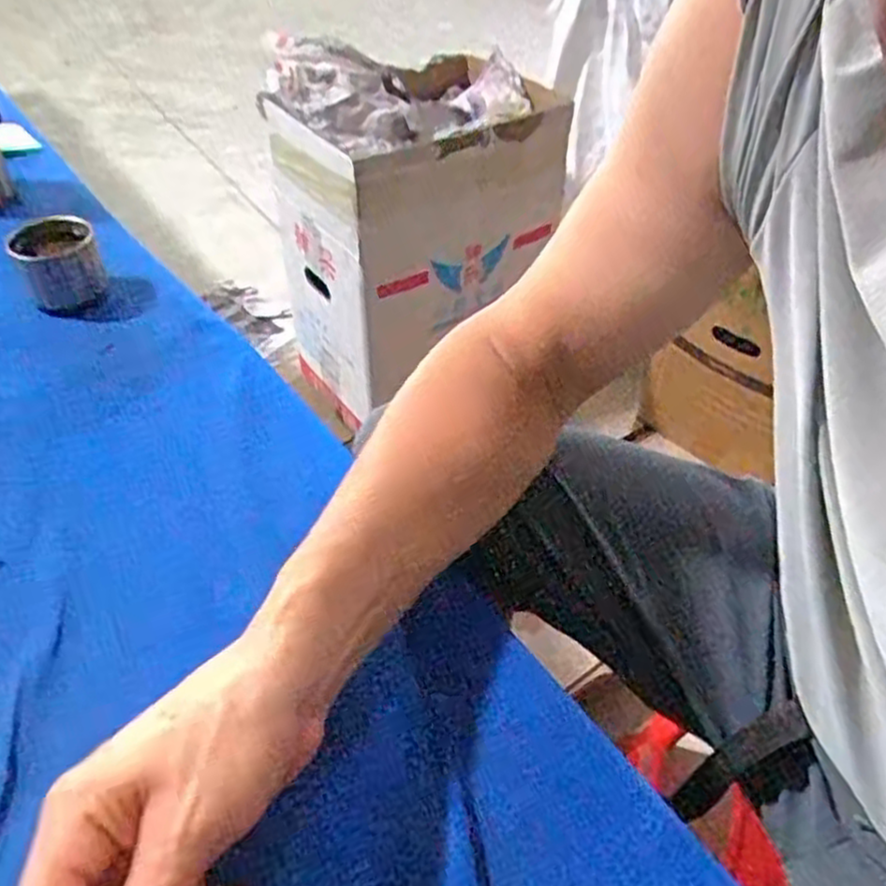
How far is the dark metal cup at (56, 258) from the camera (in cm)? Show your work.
Edges: (41, 217), (73, 312)
Actual size ≈ 7.8 cm
Apparent size = √((73 - 41)² + (312 - 217)²) = 100 px
Focal length ≈ 750 px
Depth = focal length × actual size / apparent size = 750 × 7.8 / 100 = 58.5 cm
